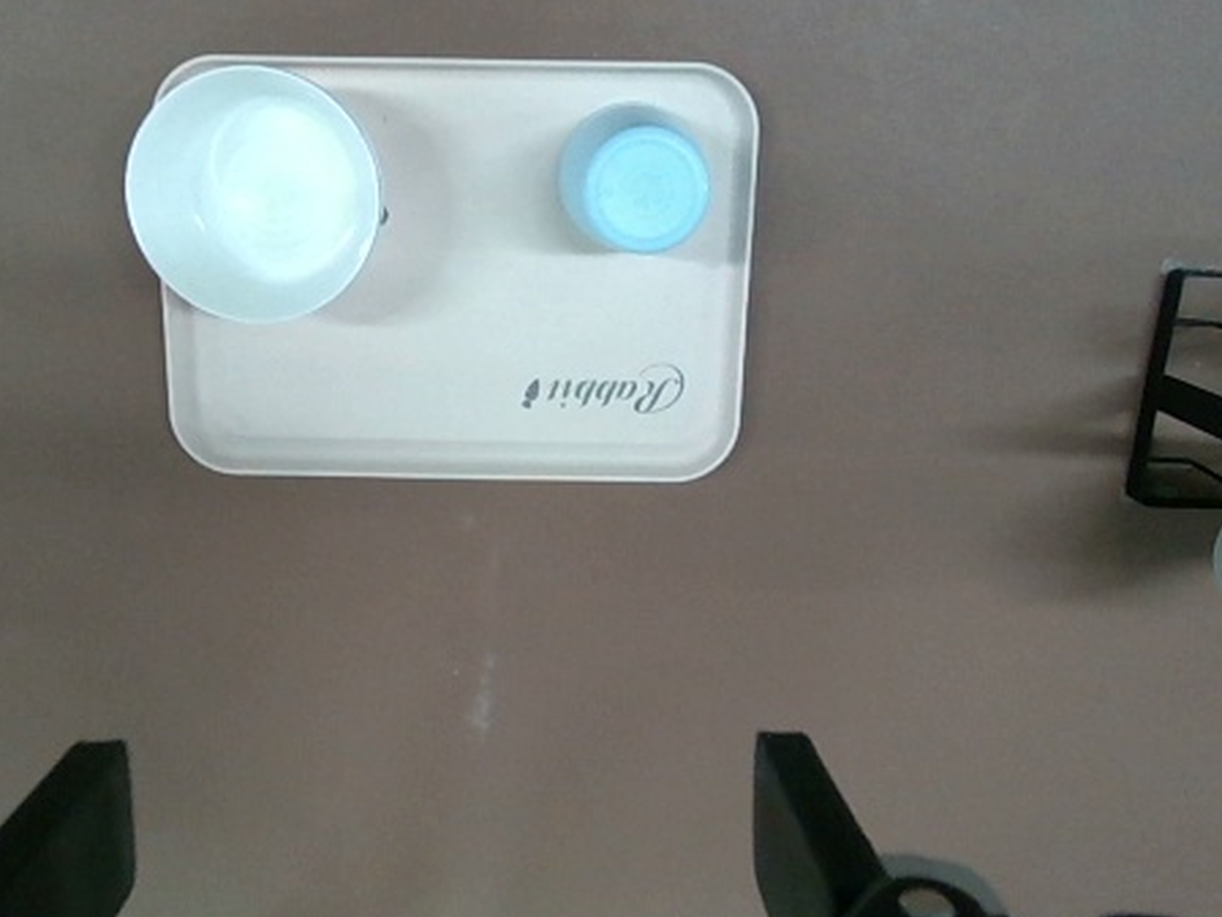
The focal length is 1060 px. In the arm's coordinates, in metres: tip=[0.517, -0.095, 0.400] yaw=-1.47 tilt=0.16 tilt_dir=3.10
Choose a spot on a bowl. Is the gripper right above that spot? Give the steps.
Bowl: pixel (257, 194)
Spot straight below the gripper: (511, 283)
Offset right in the image: about -0.128 m
Offset up in the image: about 0.051 m
Image right, in the arm's axes = (cos(yaw), sin(yaw)) = (cos(-1.47), sin(-1.47)) = (0.101, -0.995)
Image up, in the arm's axes = (-sin(yaw), cos(yaw)) = (0.995, 0.101)
Move = offset right * image right + offset up * image up = -0.128 * (0.101, -0.995) + 0.051 * (0.995, 0.101) = (0.038, 0.133) m
Goal = tip + move = (0.517, -0.095) + (0.038, 0.133) = (0.555, 0.038) m
Length of the move = sqrt(0.038^2 + 0.133^2) = 0.138 m
Lined up (within 0.02 m)? 0.138 >= 0.02, so no
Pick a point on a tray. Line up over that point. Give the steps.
Tray: pixel (453, 417)
Spot straight below the gripper: (511, 283)
Offset right in the image: about -0.034 m
Offset up in the image: about -0.073 m
Image right, in the arm's axes = (cos(yaw), sin(yaw)) = (cos(-1.47), sin(-1.47)) = (0.101, -0.995)
Image up, in the arm's axes = (-sin(yaw), cos(yaw)) = (0.995, 0.101)
Move = offset right * image right + offset up * image up = -0.034 * (0.101, -0.995) + (-0.073) * (0.995, 0.101) = (-0.076, 0.026) m
Goal = tip + move = (0.517, -0.095) + (-0.076, 0.026) = (0.441, -0.069) m
Length of the move = sqrt((-0.076)^2 + 0.026^2) = 0.080 m
Already lined up (within 0.02 m)? 0.080 >= 0.02, so no
